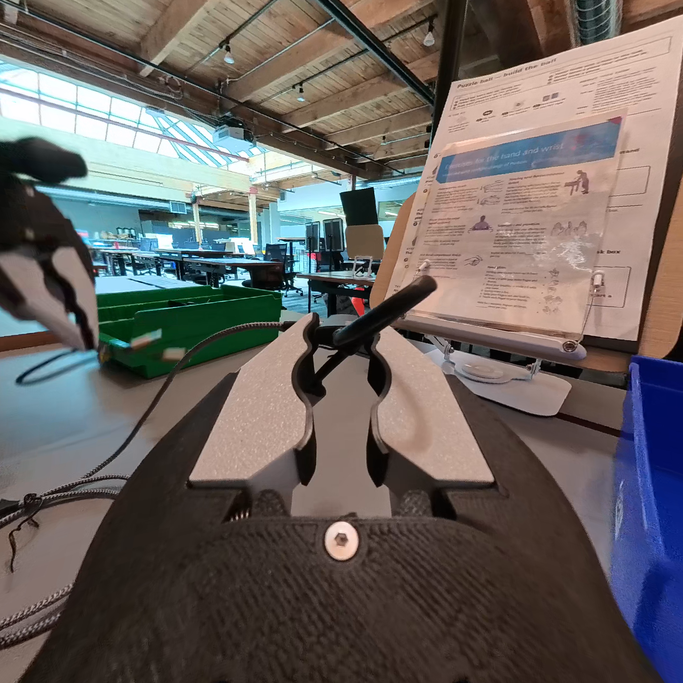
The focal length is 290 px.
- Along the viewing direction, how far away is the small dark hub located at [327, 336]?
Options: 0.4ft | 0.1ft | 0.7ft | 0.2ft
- 0.4ft
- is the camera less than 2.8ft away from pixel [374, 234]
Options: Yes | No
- No
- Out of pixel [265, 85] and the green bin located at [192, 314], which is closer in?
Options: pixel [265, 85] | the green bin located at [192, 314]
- the green bin located at [192, 314]
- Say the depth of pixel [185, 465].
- 0.2ft
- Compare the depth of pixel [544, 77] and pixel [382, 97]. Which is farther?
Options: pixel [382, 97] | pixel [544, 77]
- pixel [382, 97]
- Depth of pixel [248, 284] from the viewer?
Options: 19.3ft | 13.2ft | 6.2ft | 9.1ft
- 13.2ft
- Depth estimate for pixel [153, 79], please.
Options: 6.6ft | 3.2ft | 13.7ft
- 13.7ft
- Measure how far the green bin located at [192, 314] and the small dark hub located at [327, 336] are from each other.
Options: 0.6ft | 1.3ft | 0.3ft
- 1.3ft
